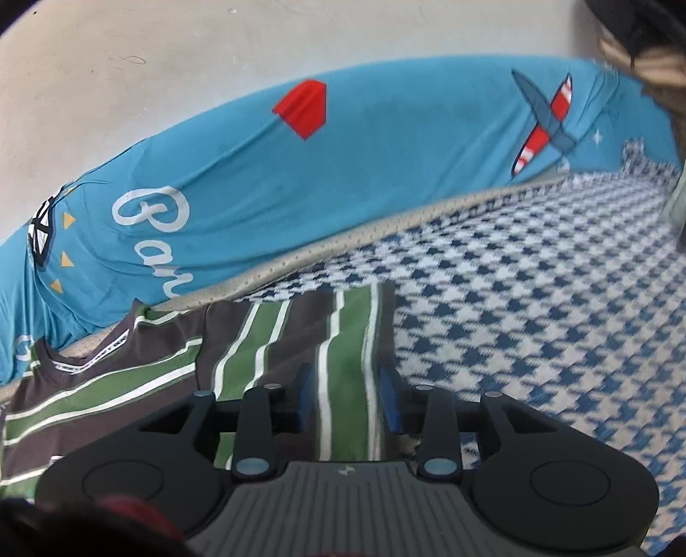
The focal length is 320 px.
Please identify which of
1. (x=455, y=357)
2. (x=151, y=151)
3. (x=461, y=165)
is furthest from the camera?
(x=461, y=165)

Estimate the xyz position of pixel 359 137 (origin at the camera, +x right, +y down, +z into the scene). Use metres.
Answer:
(0.013, -0.154, 0.281)

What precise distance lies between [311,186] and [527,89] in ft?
0.996

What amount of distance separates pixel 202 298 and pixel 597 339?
1.090 ft

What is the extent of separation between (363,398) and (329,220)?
0.185 m

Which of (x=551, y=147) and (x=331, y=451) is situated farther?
(x=551, y=147)

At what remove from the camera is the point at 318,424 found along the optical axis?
0.557 ft

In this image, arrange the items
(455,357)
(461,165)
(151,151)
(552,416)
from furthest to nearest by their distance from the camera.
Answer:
(461,165) → (151,151) → (455,357) → (552,416)

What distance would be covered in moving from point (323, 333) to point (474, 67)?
33.9 centimetres

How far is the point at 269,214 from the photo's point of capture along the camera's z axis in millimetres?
290

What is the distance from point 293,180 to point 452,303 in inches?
7.15

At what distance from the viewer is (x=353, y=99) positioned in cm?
26.8

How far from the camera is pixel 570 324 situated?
0.181m

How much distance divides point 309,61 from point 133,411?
0.405 meters

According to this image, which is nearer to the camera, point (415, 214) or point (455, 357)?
point (455, 357)

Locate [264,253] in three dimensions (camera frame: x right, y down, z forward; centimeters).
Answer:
(-7.7, -4.2, 29.7)

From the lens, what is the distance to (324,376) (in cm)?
18.7

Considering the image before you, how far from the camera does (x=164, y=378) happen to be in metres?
0.215

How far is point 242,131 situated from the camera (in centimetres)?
25.9

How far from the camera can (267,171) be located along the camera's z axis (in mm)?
276

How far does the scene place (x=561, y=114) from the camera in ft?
0.990

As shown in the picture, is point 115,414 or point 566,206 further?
point 566,206

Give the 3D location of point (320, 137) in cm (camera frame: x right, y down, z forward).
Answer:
(-2.4, -15.1, 27.5)
